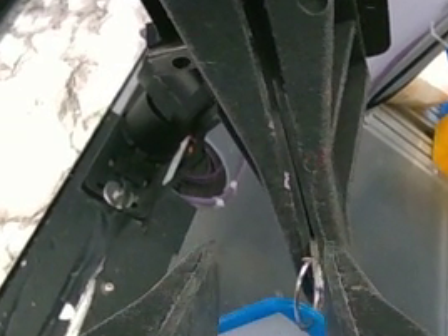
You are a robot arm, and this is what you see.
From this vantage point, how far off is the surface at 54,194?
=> It's roughly 62.1 cm from the lens.
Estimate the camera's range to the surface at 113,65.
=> 75.0 cm, roughly.
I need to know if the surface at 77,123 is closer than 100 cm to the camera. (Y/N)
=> Y
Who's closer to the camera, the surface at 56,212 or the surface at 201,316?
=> the surface at 201,316
